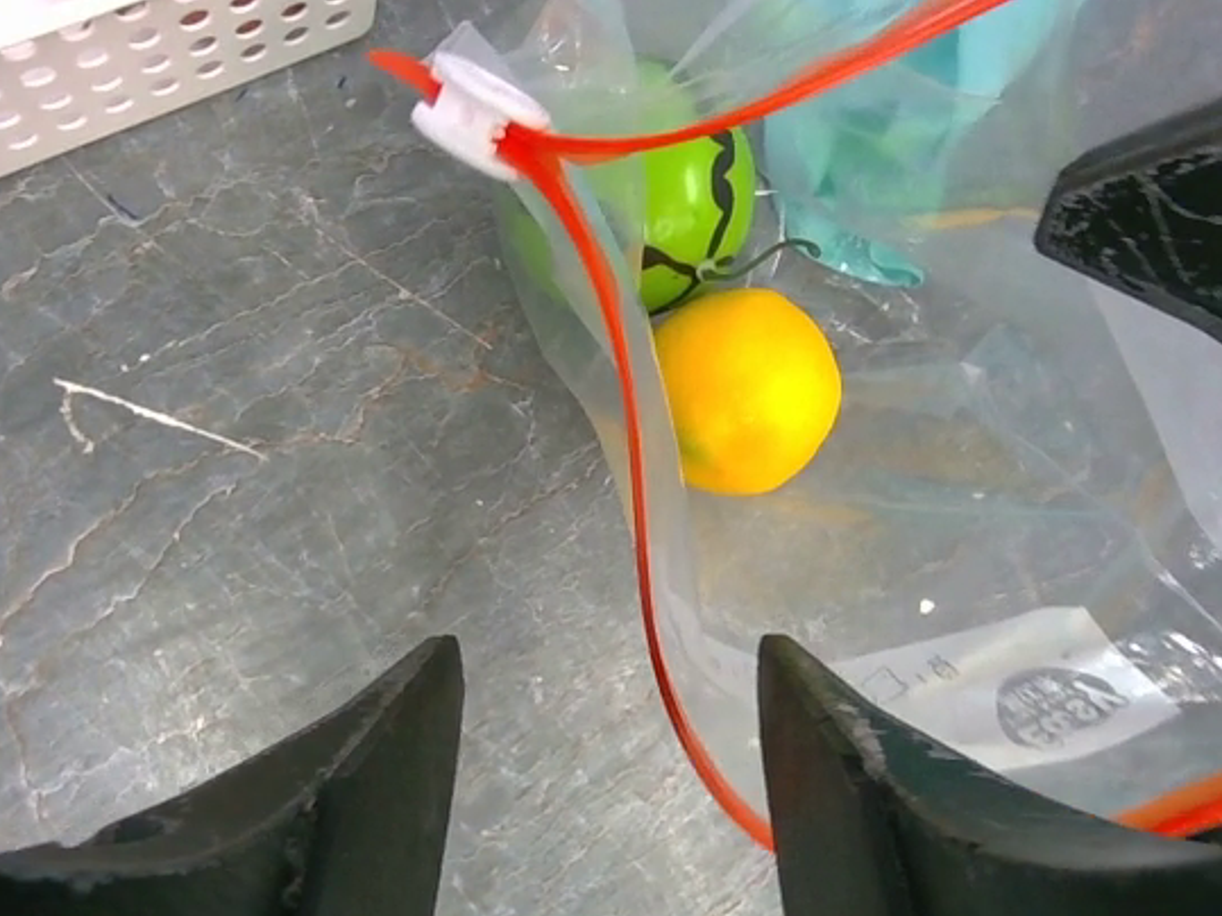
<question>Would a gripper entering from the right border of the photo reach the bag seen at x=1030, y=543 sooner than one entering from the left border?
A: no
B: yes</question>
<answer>B</answer>
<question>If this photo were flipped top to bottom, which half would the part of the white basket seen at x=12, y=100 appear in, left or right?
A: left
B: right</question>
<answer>A</answer>
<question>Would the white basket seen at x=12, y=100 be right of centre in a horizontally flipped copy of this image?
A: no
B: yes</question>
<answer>B</answer>
